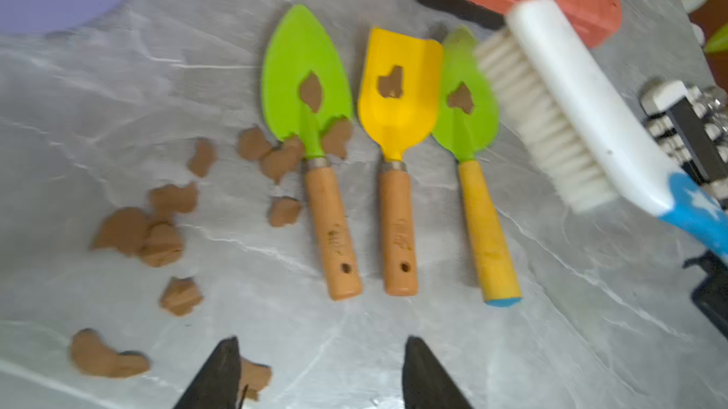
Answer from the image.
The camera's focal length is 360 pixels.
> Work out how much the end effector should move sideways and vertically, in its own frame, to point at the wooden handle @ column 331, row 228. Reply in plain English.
Go 0.8 cm right and 5.4 cm down.
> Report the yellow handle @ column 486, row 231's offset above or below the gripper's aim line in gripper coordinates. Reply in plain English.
The gripper should go 7.7 cm down.
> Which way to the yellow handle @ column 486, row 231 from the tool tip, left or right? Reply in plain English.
The answer is right.
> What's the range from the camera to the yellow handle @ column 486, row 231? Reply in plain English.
It's roughly 26.5 cm from the lens.
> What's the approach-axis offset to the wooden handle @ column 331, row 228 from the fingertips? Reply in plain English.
It's 12.4 cm.
